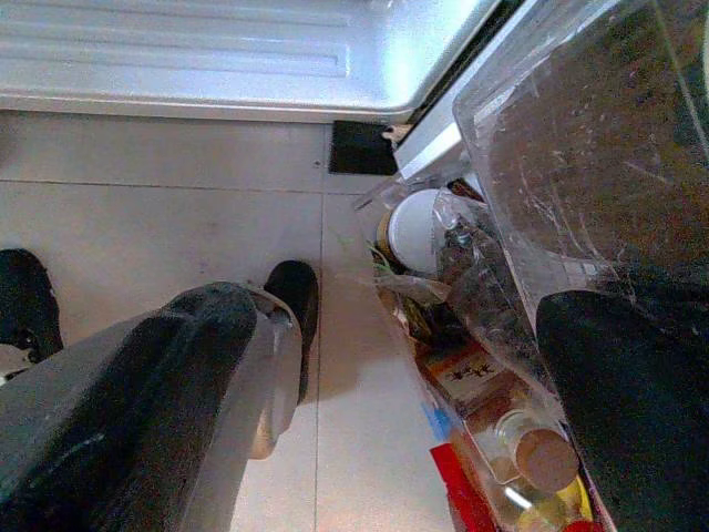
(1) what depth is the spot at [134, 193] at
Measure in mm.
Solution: 613 mm
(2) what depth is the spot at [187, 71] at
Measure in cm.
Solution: 52.1 cm
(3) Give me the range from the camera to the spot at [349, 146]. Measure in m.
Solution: 0.607 m
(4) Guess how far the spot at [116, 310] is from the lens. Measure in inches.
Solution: 24.2 in
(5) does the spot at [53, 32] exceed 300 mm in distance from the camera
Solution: yes
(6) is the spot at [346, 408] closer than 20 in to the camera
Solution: no
